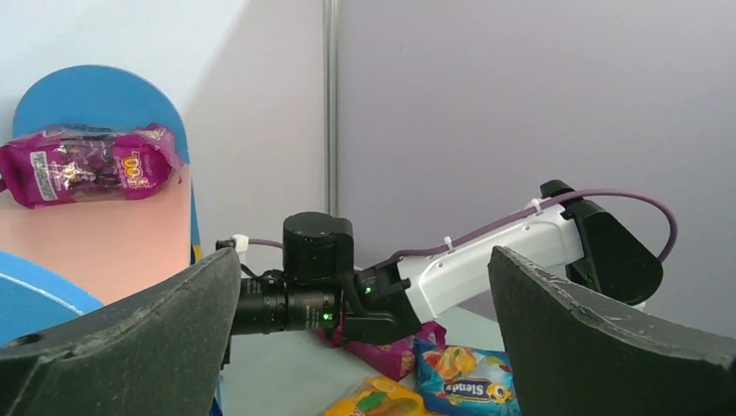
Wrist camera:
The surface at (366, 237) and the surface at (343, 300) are 0.724 metres apart.
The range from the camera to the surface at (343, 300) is 0.438 metres.
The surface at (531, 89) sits 0.805 metres from the camera.
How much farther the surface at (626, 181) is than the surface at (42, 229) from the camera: 0.354 metres.
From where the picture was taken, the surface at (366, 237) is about 1.162 metres away.
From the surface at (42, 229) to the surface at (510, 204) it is 0.781 metres.
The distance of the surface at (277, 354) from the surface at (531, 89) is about 0.705 metres.
